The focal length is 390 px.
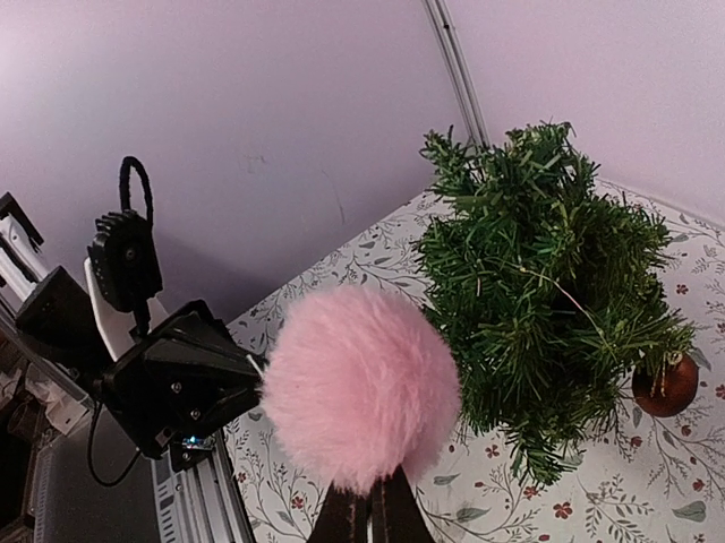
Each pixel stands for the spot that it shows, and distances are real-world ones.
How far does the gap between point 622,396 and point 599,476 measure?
0.279 feet

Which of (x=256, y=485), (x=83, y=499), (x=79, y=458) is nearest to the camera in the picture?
(x=256, y=485)

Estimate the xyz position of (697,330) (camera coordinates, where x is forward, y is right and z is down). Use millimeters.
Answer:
(310, 364, 67)

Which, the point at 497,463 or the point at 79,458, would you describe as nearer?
the point at 497,463

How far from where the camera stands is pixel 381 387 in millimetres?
77

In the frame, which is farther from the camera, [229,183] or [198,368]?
[229,183]

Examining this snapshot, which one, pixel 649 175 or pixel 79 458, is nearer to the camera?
pixel 649 175

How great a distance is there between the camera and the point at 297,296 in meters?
0.655

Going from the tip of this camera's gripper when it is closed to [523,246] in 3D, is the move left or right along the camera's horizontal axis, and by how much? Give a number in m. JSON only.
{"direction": "right", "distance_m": 0.073}

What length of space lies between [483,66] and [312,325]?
75.1 centimetres

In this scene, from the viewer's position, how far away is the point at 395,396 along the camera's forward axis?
7.7cm

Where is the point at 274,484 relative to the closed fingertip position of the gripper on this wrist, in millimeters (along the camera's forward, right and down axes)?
(301, -106, 199)

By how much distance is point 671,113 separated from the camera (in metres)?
0.383

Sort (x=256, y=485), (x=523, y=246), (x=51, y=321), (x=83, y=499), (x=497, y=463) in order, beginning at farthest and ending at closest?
1. (x=83, y=499)
2. (x=256, y=485)
3. (x=497, y=463)
4. (x=51, y=321)
5. (x=523, y=246)

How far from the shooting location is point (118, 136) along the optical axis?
1.680 feet

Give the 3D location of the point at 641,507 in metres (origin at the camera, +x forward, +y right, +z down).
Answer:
(0.226, 0.237, 0.203)

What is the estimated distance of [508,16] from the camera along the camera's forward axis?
528 millimetres

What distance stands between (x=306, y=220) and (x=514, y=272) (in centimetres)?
58.8

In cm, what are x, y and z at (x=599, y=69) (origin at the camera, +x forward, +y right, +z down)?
(44.9, 35.2, -29.9)

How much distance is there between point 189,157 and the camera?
0.585 m

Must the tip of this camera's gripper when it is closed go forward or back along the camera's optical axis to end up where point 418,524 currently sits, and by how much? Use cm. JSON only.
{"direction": "back", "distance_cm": 3.2}

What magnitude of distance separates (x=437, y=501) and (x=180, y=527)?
0.329 m

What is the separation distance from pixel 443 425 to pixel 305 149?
0.653 meters

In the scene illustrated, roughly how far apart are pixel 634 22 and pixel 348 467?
58.1cm

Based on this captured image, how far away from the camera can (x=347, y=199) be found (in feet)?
2.475

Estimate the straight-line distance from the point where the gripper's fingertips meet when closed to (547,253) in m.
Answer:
0.121

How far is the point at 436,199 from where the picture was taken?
70.6 centimetres
